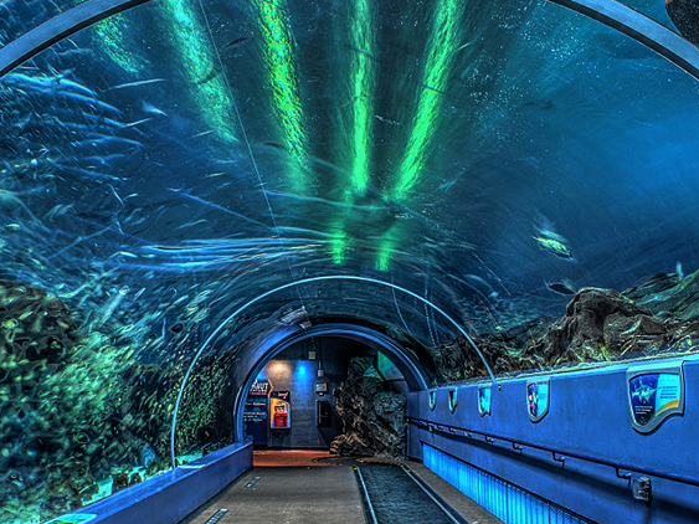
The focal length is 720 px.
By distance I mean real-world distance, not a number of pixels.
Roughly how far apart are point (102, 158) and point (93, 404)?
16.3 feet

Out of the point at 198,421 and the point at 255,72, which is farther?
the point at 198,421

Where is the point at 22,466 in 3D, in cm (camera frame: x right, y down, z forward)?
(-362, 226, 789)

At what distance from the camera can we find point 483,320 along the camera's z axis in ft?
42.9

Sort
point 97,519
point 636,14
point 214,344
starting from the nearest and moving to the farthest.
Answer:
point 636,14 → point 97,519 → point 214,344

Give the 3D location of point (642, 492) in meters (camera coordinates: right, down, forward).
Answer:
(2.40, 1.88, 5.89)

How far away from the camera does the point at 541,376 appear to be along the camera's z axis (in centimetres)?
988

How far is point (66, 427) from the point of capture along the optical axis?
29.8 feet

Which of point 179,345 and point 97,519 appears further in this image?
point 179,345

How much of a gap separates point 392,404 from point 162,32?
21241 millimetres

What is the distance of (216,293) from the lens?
1267 centimetres

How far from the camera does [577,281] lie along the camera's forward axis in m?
8.36

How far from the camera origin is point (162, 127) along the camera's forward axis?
6199 mm

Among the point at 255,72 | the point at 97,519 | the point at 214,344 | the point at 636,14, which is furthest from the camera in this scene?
the point at 214,344

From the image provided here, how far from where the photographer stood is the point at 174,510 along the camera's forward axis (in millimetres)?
10301

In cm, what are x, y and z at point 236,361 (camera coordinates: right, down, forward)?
(-331, 293, 2092)

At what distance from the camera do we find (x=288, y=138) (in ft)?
23.7

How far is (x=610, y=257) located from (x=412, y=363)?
16005 millimetres

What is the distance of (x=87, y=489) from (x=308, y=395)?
21.1 meters

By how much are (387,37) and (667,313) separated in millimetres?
3616

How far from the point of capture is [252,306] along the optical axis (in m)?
15.9

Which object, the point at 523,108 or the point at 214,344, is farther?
the point at 214,344

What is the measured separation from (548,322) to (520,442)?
172 cm
